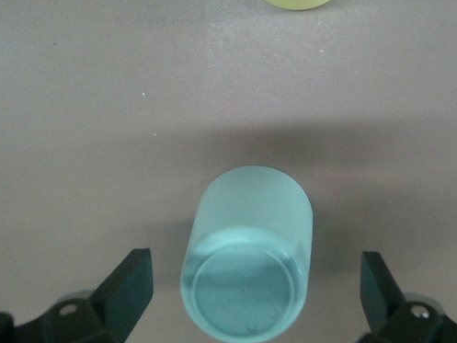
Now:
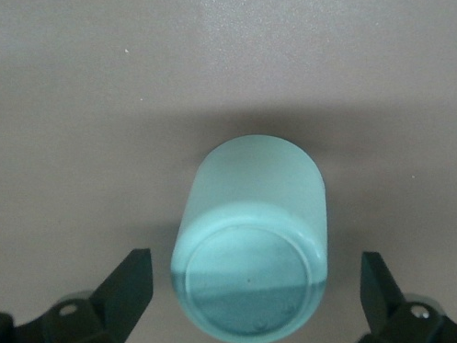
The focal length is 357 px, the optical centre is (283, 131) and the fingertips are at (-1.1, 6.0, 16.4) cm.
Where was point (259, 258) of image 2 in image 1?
[252, 273]
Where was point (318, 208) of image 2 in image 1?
[303, 231]
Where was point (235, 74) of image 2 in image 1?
[236, 114]
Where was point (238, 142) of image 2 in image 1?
[238, 169]
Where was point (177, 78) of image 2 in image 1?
[185, 116]
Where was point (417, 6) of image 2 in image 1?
[390, 58]
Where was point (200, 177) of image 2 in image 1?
[206, 200]
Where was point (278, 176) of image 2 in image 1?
[269, 203]
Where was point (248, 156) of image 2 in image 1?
[246, 184]
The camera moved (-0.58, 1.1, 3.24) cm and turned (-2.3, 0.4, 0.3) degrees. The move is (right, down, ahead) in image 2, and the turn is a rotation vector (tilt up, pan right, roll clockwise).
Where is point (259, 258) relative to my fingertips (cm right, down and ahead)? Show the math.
Same point in image 1: (252, 273)
Lens distortion: small
With the camera's turn undone = (252, 273) rotated by (2.3, -0.4, -0.3) degrees = (251, 257)
Shift in x = 251 - 259 = -8 px, too small to triangulate
Depth ≈ 12.1 cm
Right of the camera = (x - centre x) * depth / focal length = (259 - 283) * 12.1 / 357 = -0.8 cm
Down from the camera = (y - centre y) * depth / focal length = (258 - 131) * 12.1 / 357 = 4.3 cm
From the fingertips = (right, down, depth) - fingertips = (-0.8, 4.3, 12.1) - (-1.1, 6.0, 16.4) = (0.3, -1.7, -4.3) cm
Between the fingers? no
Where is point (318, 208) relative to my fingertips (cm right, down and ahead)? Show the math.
Same point in image 1: (303, 231)
Lens distortion: small
With the camera's turn undone = (303, 231) rotated by (2.3, -0.4, -0.3) degrees = (301, 216)
Shift in x = 301 - 318 = -17 px
Pixels from centre = 301 - 283 = 18 px
Depth = (focal length * move right - pixels from centre * move ahead) / shift = (357 * (-0.58) - 18 * 3.24) / (-17) = (-207.06 - 58.32) / (-17) = -265.38 / (-17) = 15.6 cm
Right of the camera = (x - centre x) * depth / focal length = (318 - 283) * 15.6 / 357 = 1.5 cm
Down from the camera = (y - centre y) * depth / focal length = (208 - 131) * 15.6 / 357 = 3.4 cm
From the fingertips = (right, down, depth) - fingertips = (1.5, 3.4, 15.6) - (-1.1, 6.0, 16.4) = (2.6, -2.6, -0.8) cm
Between the fingers? no
